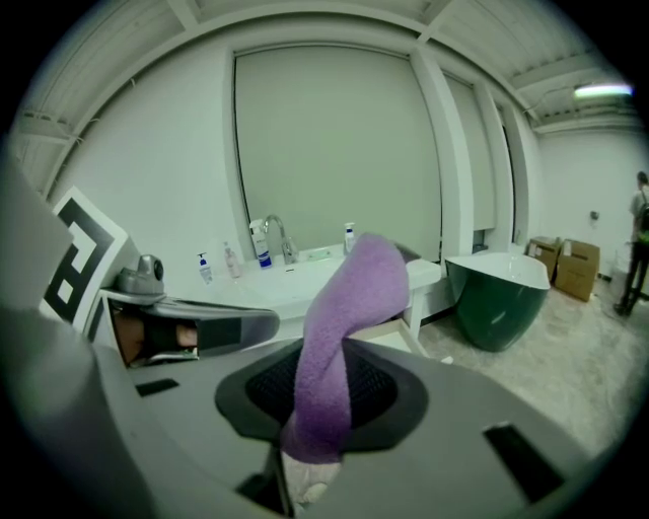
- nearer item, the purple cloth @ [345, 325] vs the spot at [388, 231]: purple cloth @ [345, 325]
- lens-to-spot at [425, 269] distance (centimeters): 43.1
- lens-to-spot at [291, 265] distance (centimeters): 76.2
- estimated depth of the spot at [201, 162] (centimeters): 62.4
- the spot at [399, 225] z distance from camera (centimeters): 109.7
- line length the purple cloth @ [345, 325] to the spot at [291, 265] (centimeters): 70.0
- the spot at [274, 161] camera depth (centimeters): 83.8
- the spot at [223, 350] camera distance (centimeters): 9.2
